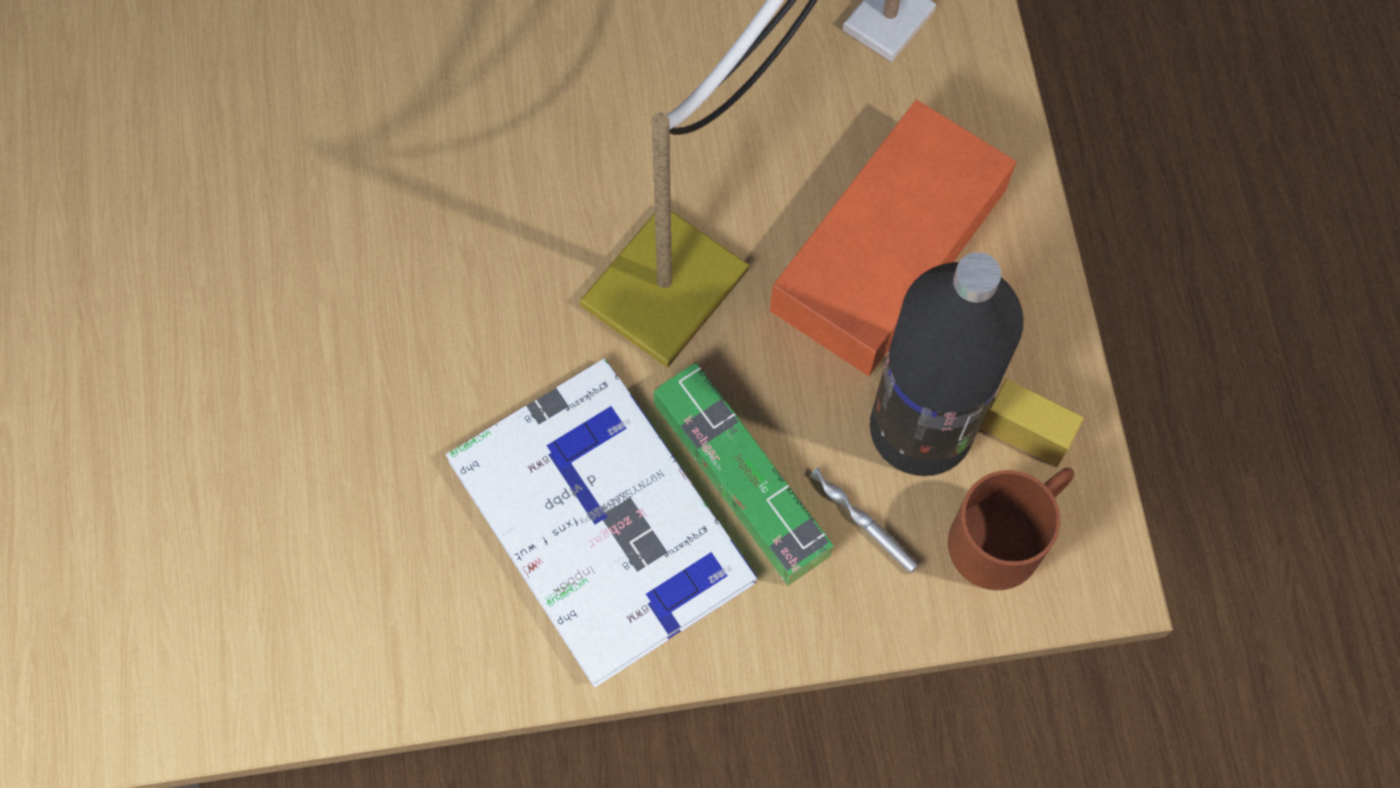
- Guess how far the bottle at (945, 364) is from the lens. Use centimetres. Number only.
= 128
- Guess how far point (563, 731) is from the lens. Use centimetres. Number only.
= 218
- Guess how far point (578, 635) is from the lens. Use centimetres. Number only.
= 143
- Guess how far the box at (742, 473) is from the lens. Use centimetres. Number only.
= 146
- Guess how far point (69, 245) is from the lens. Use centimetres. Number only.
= 156
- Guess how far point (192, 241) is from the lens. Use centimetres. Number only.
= 157
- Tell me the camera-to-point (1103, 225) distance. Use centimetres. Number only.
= 242
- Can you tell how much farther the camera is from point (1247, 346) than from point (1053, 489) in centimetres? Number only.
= 94
